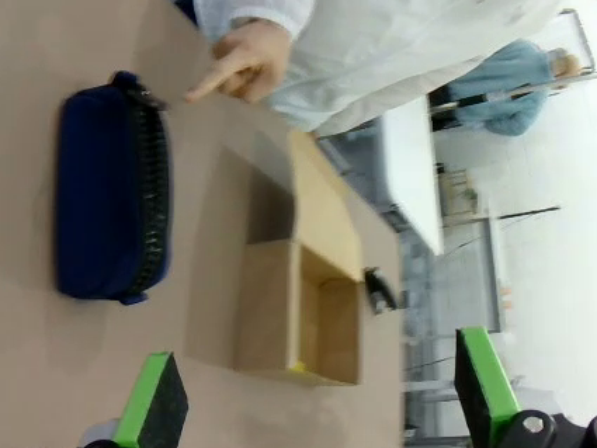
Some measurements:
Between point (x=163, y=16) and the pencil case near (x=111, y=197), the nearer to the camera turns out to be the pencil case near (x=111, y=197).
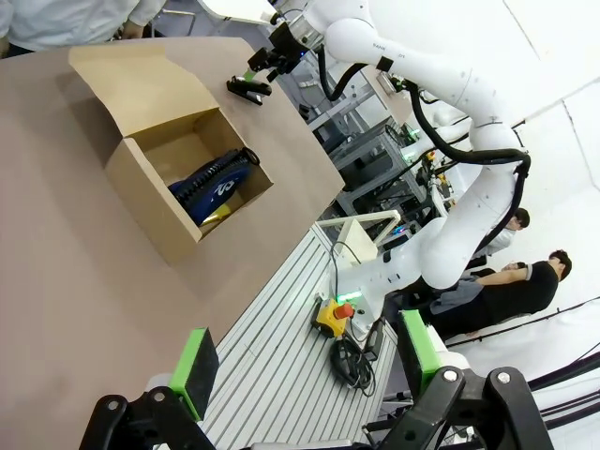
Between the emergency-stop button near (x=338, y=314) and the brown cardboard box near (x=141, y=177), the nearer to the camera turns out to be the brown cardboard box.
